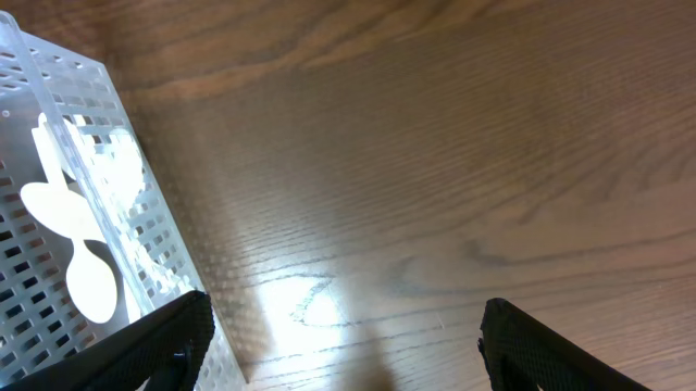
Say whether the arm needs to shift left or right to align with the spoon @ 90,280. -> Left
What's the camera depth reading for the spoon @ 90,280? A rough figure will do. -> 12 inches
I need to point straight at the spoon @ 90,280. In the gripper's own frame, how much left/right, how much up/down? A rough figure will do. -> 9 inches left, 5 inches down
